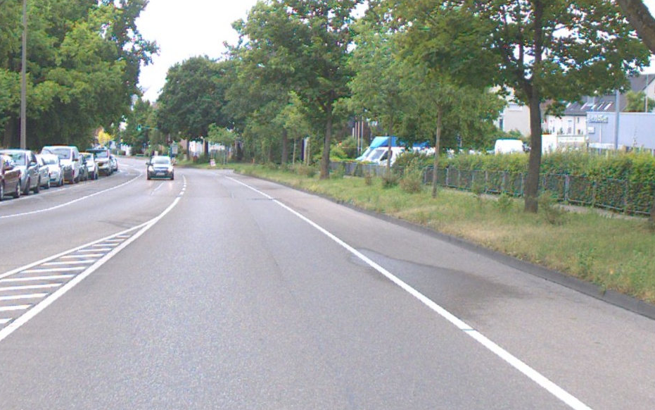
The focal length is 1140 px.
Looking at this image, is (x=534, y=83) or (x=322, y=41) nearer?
(x=534, y=83)

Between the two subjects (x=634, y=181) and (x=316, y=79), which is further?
(x=316, y=79)

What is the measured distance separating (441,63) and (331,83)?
1220 inches

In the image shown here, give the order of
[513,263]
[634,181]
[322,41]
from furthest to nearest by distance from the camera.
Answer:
[322,41] > [634,181] > [513,263]

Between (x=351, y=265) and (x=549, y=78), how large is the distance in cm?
893

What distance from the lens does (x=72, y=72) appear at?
7514 cm

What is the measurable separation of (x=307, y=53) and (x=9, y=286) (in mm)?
45076

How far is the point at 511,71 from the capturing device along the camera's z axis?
80.7 ft

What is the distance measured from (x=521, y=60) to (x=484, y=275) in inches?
448

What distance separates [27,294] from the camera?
12.6m

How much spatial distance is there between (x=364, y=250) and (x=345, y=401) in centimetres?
1179

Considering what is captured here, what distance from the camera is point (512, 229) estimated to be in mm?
20434

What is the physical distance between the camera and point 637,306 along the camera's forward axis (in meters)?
11.9

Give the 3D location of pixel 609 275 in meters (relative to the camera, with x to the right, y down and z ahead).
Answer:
(3.26, 0.77, 13.41)

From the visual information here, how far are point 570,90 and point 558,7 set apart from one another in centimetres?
173

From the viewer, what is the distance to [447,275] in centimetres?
1531

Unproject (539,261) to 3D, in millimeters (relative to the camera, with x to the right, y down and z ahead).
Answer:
(2915, 730, 15887)

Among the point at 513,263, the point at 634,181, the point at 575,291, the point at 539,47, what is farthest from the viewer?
the point at 634,181

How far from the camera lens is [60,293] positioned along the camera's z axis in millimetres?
12575

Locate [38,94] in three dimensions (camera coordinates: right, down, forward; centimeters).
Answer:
(-1877, -681, 7263)

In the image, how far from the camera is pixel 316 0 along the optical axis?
56.2 m

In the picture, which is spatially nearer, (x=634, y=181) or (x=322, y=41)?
(x=634, y=181)

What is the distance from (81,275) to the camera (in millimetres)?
14394
